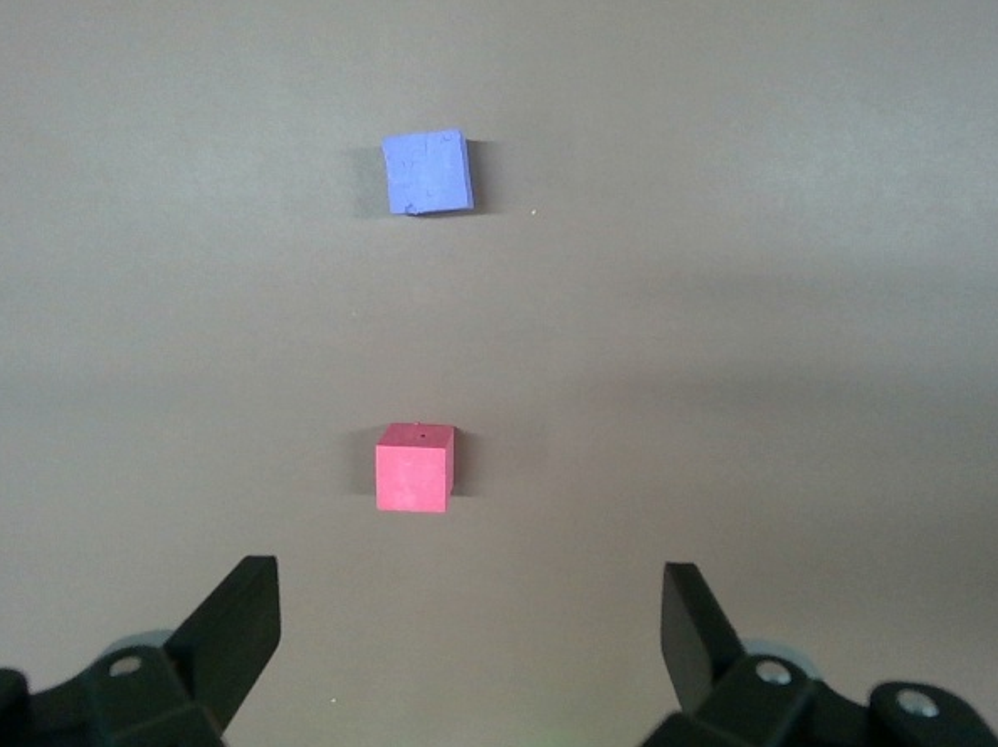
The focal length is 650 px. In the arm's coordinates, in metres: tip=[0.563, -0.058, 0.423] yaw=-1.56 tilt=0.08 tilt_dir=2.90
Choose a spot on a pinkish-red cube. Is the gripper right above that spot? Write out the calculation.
Pinkish-red cube: pixel (415, 467)
Spot straight below the gripper: (510, 344)
Offset right in the picture: about -0.082 m
Offset up in the picture: about -0.095 m
Picture right, in the arm's axes = (cos(yaw), sin(yaw)) = (cos(-1.56), sin(-1.56)) = (0.011, -1.000)
Picture up, in the arm's axes = (-sin(yaw), cos(yaw)) = (1.000, 0.011)
Move = offset right * picture right + offset up * picture up = -0.082 * (0.011, -1.000) + (-0.095) * (1.000, 0.011) = (-0.096, 0.081) m
Goal = tip + move = (0.563, -0.058) + (-0.096, 0.081) = (0.467, 0.023) m
Distance to move = sqrt((-0.096)^2 + 0.081^2) = 0.126 m
Lined up (within 0.02 m)? 0.126 >= 0.02, so no
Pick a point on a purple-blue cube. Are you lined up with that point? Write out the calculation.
Purple-blue cube: pixel (427, 172)
Spot straight below the gripper: (510, 344)
Offset right in the picture: about -0.059 m
Offset up in the picture: about 0.146 m
Picture right, in the arm's axes = (cos(yaw), sin(yaw)) = (cos(-1.56), sin(-1.56)) = (0.011, -1.000)
Picture up, in the arm's axes = (-sin(yaw), cos(yaw)) = (1.000, 0.011)
Move = offset right * picture right + offset up * picture up = -0.059 * (0.011, -1.000) + 0.146 * (1.000, 0.011) = (0.145, 0.061) m
Goal = tip + move = (0.563, -0.058) + (0.145, 0.061) = (0.708, 0.003) m
Distance to move = sqrt(0.145^2 + 0.061^2) = 0.157 m
Lined up (within 0.02 m)? 0.157 >= 0.02, so no
